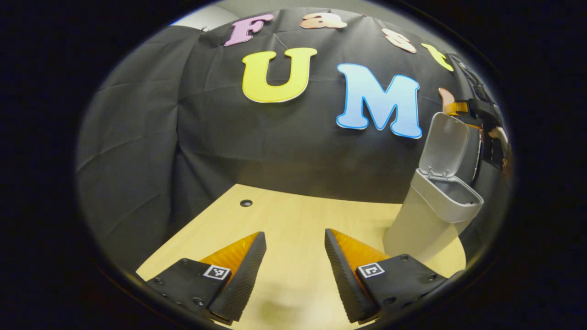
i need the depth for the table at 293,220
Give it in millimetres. 532
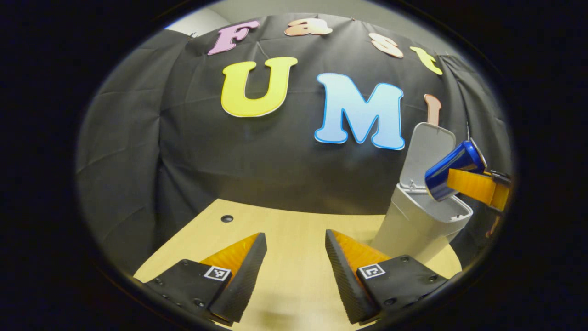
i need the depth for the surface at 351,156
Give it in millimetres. 566
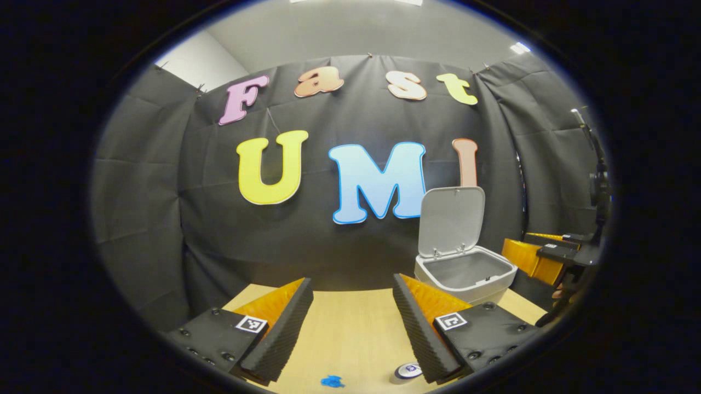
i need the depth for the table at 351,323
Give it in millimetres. 478
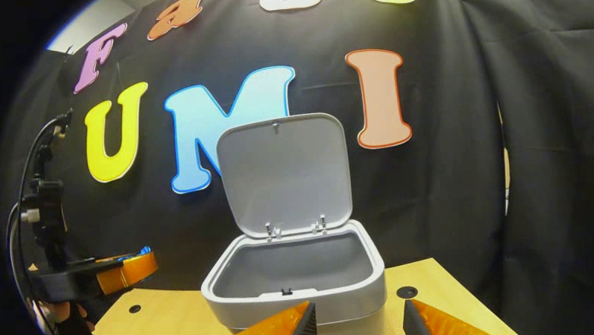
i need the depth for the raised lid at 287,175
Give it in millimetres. 340
